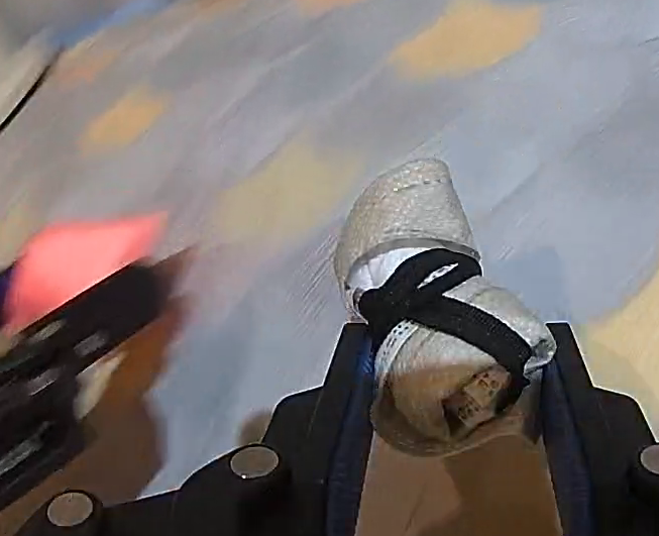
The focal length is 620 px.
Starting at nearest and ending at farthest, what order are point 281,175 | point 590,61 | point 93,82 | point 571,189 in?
1. point 571,189
2. point 590,61
3. point 281,175
4. point 93,82

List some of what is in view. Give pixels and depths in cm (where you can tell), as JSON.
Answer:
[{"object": "pink pouch", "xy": [81, 253], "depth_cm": 20.3}, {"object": "black band", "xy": [437, 308]}]

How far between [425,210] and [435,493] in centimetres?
7.0

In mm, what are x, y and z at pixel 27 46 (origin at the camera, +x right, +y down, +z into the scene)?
(-276, -180, 480)

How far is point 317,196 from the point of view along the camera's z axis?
0.707ft

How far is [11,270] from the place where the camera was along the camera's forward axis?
20.5 cm

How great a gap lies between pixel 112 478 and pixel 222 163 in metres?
0.132

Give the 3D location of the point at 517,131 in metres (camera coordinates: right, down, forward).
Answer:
(0.060, -0.043, 0.189)

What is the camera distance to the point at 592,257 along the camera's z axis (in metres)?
0.153

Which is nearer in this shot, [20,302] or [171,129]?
[20,302]

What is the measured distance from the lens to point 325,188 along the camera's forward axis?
0.708 feet

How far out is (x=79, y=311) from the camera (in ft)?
0.536

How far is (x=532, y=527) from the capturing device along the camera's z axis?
0.417 feet

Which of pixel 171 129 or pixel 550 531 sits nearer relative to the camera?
pixel 550 531

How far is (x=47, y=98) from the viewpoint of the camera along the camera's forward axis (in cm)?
40.2

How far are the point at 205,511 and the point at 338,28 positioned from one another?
24.0 centimetres

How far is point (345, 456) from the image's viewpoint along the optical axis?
89 millimetres

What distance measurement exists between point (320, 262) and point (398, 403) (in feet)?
0.310
